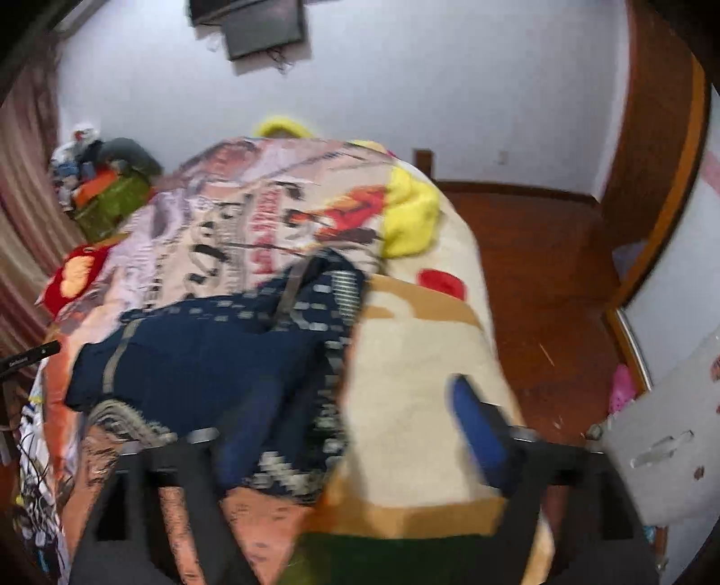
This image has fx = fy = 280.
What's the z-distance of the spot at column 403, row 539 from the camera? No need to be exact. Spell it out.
Thirteen centimetres
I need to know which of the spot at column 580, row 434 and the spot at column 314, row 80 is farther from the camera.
The spot at column 314, row 80
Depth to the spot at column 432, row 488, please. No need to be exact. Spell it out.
Seventeen centimetres
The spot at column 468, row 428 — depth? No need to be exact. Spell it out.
Nine centimetres
